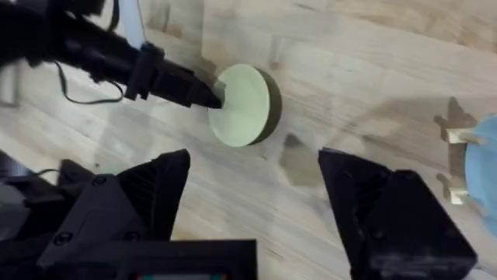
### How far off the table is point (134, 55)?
~122 millimetres

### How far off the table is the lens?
~384 millimetres

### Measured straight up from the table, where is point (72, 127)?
~0 millimetres

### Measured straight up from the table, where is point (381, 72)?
~0 millimetres

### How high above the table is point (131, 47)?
~121 millimetres

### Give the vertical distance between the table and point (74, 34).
~168 millimetres

